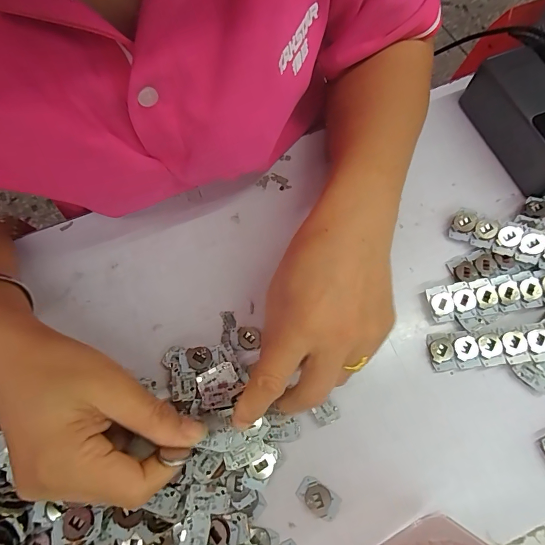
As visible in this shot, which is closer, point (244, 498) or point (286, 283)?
point (286, 283)

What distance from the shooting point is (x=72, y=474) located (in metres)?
0.17

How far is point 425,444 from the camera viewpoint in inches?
11.01

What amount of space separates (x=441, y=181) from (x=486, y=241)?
2.87 inches

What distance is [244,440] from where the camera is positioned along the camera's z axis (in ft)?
0.84

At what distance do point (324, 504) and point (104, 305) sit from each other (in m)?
0.23

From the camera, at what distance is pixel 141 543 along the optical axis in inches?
9.45

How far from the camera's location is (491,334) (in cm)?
28.8

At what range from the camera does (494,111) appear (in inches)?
13.45

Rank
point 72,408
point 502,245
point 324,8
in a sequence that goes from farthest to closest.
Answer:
point 502,245
point 324,8
point 72,408

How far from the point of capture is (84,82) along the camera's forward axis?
7.36 inches

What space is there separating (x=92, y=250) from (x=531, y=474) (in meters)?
0.39

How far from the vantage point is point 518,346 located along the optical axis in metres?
0.28

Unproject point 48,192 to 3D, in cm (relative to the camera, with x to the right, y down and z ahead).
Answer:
(-16.2, -5.8, 26.1)

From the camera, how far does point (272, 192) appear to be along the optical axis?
345mm

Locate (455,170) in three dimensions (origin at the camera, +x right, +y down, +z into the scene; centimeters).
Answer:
(17.6, -9.8, 34.9)

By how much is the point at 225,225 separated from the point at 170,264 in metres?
0.06

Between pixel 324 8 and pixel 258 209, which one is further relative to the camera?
pixel 258 209

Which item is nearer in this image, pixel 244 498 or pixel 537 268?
pixel 244 498

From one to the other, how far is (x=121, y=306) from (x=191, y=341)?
0.230 ft

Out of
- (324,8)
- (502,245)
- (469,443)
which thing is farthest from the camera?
(502,245)

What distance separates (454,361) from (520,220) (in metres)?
0.14

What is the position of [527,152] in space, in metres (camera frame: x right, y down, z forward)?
(0.226, -0.106, 0.320)
